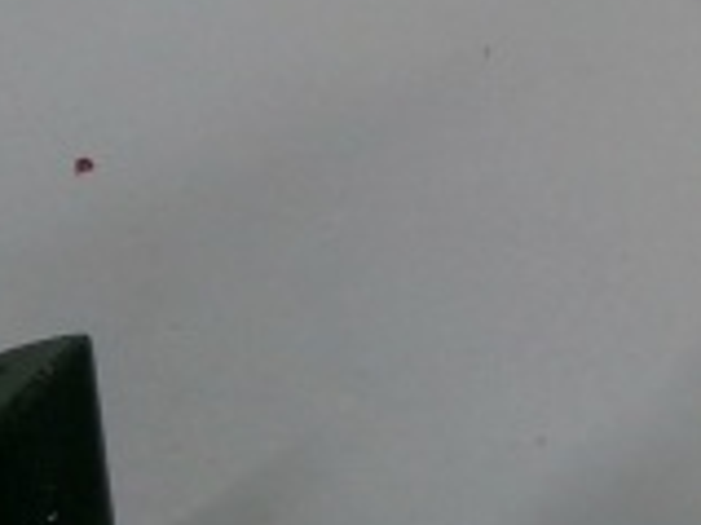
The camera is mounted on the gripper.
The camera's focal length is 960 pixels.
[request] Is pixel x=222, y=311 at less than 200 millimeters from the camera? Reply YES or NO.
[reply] YES
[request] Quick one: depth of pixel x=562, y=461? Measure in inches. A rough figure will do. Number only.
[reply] 5
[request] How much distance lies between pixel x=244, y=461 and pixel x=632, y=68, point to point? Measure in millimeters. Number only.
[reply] 94
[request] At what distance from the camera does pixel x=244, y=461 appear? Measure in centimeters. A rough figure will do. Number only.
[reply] 12
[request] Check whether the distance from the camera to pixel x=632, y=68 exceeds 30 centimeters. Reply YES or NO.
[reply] NO
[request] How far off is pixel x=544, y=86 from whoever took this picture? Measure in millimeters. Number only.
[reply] 160
